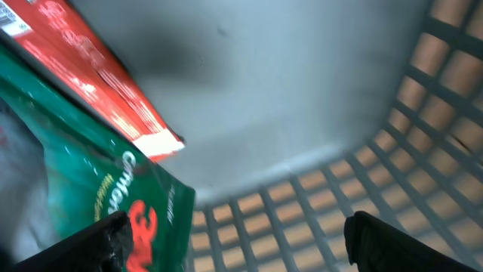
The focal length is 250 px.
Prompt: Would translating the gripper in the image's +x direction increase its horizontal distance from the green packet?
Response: Yes

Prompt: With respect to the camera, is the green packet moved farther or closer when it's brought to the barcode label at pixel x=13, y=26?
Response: Closer

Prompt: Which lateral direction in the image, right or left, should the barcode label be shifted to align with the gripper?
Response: Right

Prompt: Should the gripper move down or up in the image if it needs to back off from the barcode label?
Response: Down

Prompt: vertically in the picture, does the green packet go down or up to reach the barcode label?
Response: Up

